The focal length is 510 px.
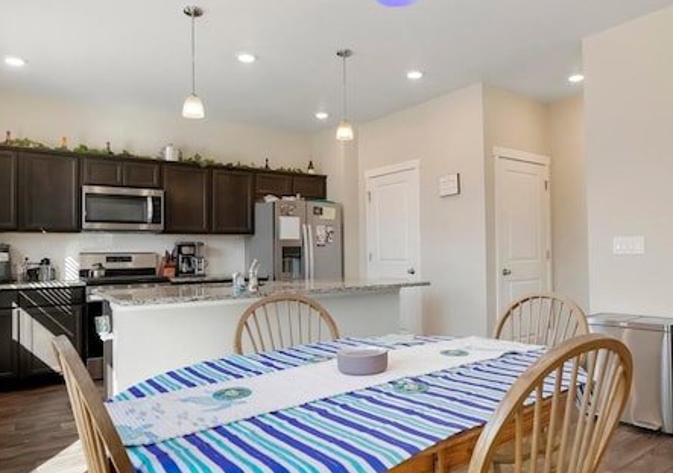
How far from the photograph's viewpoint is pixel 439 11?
3277mm

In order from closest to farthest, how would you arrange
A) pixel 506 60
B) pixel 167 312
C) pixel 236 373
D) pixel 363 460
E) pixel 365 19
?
pixel 363 460 < pixel 236 373 < pixel 167 312 < pixel 365 19 < pixel 506 60

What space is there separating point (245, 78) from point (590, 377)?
4.08 meters

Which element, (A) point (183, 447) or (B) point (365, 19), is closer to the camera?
(A) point (183, 447)

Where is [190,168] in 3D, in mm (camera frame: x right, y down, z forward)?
(-1533, -714, 5468)

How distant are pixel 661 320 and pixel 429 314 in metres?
2.23

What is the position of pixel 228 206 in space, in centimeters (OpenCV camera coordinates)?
(-118, -33, 567)

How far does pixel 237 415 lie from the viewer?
3.93 feet

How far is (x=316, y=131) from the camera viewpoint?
6448 millimetres

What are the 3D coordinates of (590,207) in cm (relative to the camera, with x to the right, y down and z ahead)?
(184, -21, 361)

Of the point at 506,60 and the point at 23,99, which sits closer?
the point at 506,60

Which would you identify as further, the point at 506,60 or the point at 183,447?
the point at 506,60

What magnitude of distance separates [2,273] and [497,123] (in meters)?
4.60

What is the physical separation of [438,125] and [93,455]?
14.7 ft

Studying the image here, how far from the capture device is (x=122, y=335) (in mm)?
2731

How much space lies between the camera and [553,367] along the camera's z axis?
94cm

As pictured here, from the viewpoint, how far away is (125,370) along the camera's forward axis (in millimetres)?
2743

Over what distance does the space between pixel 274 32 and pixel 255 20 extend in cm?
21

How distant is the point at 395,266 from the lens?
5.46 meters

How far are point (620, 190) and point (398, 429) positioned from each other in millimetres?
3074

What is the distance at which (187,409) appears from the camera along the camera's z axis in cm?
126

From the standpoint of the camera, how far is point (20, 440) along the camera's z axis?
3.06 m

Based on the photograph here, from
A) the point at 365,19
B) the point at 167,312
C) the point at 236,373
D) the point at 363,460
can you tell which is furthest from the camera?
the point at 365,19
